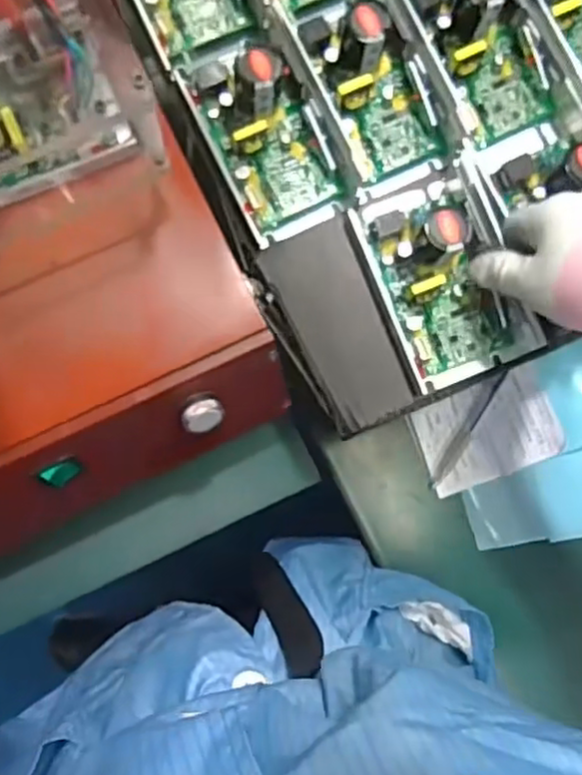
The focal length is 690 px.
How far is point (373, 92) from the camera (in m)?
0.42
